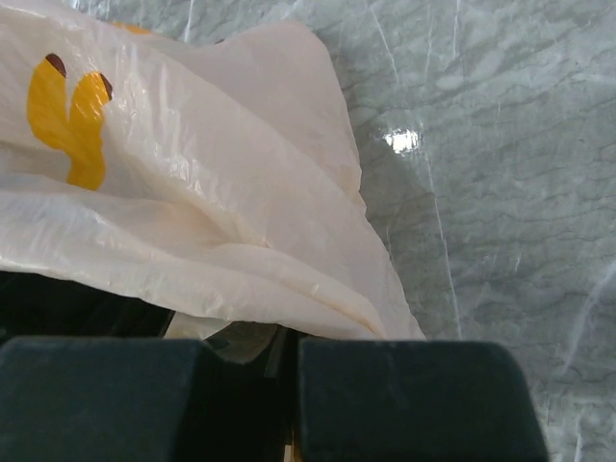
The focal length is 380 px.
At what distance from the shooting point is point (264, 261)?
0.095 metres

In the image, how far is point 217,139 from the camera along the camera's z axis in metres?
0.106

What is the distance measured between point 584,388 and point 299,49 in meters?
0.171

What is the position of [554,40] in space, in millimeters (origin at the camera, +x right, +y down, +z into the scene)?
(84, -66, 131)

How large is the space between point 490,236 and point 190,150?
4.48 inches

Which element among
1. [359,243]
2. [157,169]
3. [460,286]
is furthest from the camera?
[460,286]

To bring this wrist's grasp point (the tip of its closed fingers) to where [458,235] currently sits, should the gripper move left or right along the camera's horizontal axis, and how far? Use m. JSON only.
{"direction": "right", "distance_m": 0.063}

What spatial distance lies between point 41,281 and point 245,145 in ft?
0.258

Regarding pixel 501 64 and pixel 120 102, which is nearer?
pixel 120 102

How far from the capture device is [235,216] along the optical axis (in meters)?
0.101

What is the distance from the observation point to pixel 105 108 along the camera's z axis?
0.106 m

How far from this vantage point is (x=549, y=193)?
136 mm

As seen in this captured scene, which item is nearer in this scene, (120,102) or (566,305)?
(120,102)

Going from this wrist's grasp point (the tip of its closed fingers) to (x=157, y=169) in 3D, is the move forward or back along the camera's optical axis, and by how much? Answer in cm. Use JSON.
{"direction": "back", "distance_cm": 4.7}

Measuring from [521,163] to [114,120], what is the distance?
13.7cm

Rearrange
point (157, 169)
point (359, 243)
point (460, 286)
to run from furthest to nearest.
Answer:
1. point (460, 286)
2. point (359, 243)
3. point (157, 169)

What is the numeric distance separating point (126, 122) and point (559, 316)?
0.159 metres

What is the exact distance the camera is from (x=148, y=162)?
10.3cm

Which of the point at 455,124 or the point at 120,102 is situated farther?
the point at 455,124

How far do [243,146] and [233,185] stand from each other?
0.013 meters

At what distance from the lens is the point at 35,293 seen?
117 millimetres

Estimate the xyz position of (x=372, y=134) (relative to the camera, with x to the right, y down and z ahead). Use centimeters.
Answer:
(2.5, -4.1, 16.5)

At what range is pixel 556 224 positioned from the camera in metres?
0.136

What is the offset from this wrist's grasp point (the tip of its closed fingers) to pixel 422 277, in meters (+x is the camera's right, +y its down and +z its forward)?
(0.050, 0.002, 0.011)

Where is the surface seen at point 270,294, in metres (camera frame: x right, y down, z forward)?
(-0.010, 0.015, 0.088)

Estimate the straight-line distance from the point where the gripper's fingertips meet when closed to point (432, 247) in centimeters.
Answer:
5.6

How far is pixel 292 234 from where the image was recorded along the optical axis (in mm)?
108
